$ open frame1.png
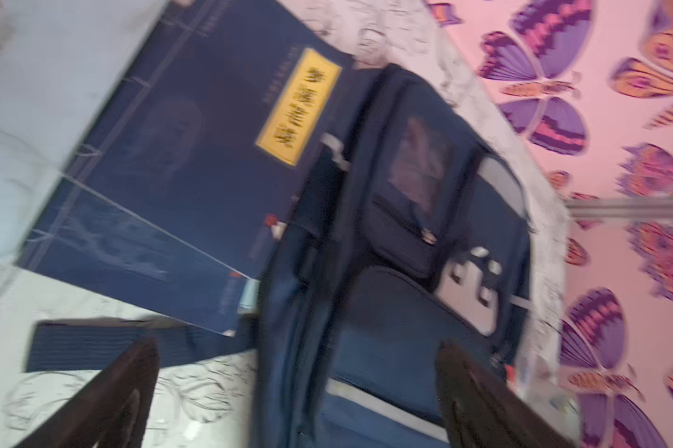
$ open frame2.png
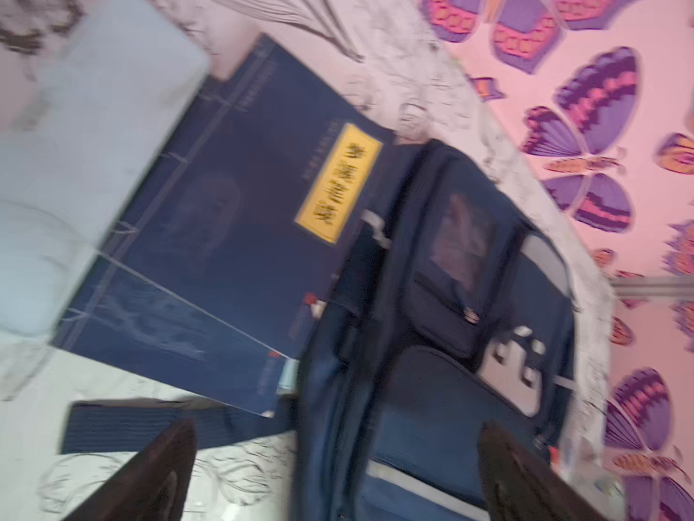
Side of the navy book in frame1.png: left.
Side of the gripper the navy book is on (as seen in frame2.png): left
